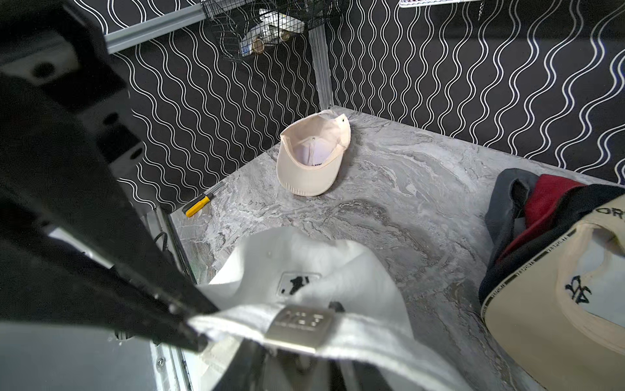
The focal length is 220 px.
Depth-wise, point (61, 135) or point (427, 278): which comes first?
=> point (61, 135)
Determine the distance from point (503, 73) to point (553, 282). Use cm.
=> 45.6 cm
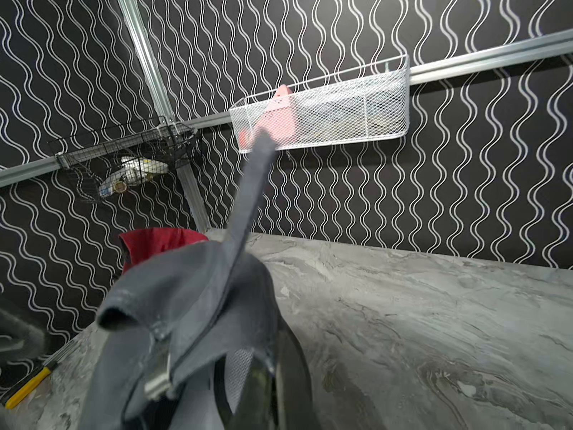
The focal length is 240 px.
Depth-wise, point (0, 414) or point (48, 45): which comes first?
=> point (0, 414)
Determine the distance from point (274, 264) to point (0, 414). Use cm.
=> 61.8 cm
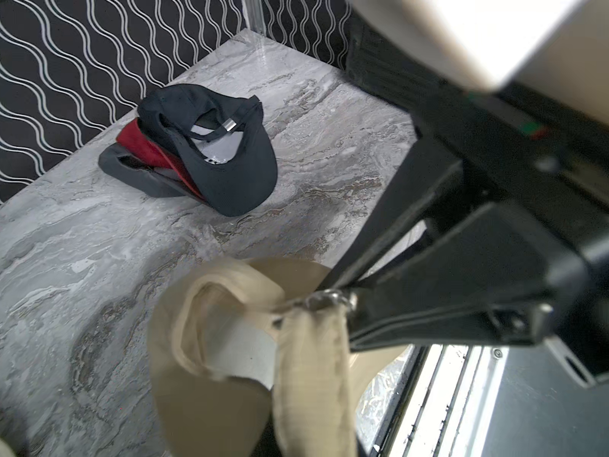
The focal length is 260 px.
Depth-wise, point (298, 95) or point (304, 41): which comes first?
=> point (298, 95)
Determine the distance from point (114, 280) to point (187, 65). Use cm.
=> 51.9 cm
